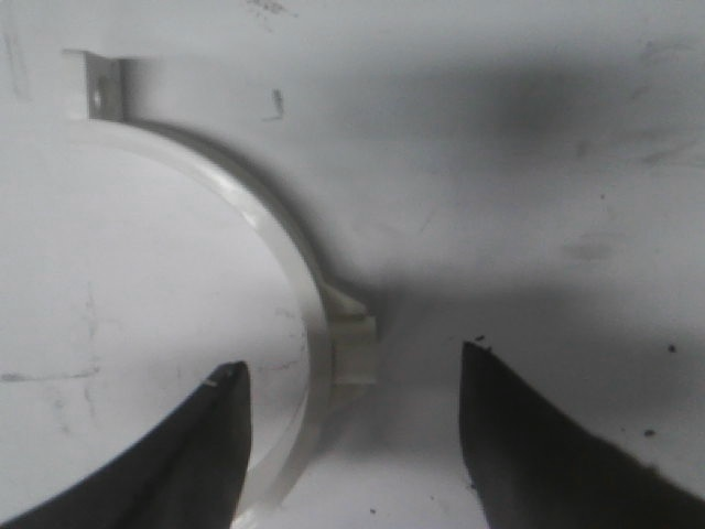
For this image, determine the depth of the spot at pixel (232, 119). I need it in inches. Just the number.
5.9

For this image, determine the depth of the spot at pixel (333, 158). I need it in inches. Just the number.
6.0

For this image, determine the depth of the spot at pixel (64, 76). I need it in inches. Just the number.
5.4

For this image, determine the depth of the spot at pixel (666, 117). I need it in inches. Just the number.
6.0

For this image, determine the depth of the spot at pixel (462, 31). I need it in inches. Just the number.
5.8

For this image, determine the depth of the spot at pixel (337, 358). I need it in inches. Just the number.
5.8

